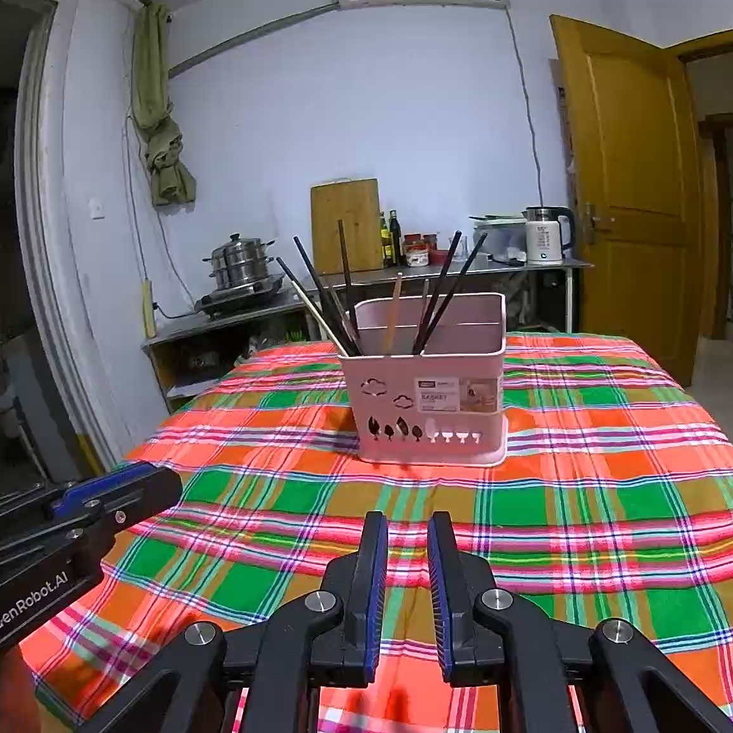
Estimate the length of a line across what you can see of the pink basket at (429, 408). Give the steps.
Real size ≈ 13.9 cm
Edge pixels: (346, 381), (501, 379)
Apparent size = √((501 − 346)² + (381 − 379)²) = 155 px
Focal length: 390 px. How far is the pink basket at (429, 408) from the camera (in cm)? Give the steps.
Depth = focal length × real size ÷ apparent size = 390 × 13.9 ÷ 155 = 35.0 cm
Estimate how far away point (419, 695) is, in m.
0.18
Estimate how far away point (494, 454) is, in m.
0.36
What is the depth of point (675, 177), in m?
1.27
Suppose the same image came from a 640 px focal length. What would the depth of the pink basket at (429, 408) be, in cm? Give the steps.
Depth = focal length × real size ÷ apparent size = 640 × 13.9 ÷ 155 = 57.4 cm
